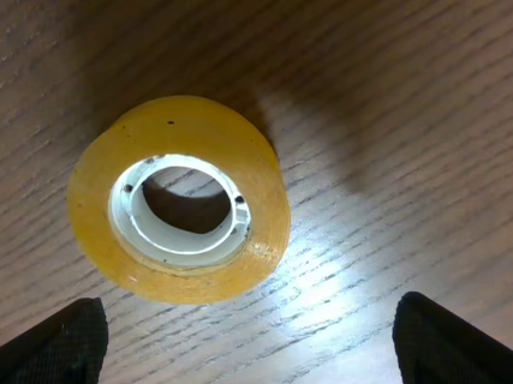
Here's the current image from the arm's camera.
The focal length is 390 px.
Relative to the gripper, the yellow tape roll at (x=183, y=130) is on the left.
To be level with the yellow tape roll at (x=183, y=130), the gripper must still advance 0.5in.
